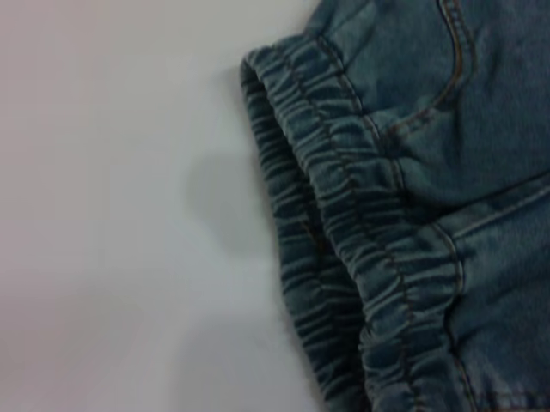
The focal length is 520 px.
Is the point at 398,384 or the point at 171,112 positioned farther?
the point at 171,112

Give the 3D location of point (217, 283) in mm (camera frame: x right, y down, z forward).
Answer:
(-24, 35, 241)

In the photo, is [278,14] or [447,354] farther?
[278,14]

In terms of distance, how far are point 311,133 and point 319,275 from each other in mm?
67

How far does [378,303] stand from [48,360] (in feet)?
0.475

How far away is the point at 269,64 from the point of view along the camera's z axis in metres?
0.256

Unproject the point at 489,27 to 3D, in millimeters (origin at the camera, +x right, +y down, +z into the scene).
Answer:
(118, -98, 284)

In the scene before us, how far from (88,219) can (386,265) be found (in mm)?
141

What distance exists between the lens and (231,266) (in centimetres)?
24.3

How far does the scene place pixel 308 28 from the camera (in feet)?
0.895

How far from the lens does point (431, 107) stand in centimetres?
26.0

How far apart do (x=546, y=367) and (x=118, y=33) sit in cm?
26.7

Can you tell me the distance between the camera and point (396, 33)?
27.6 cm

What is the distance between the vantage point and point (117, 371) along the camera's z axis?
0.229 metres

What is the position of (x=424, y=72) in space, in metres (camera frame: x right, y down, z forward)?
(0.079, -0.070, 0.270)

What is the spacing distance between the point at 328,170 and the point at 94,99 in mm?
131

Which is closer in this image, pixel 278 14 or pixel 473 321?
pixel 473 321

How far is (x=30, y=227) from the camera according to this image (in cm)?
25.2

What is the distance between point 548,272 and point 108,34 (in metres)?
0.251

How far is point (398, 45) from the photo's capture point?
10.77 inches

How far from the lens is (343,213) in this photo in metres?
0.233
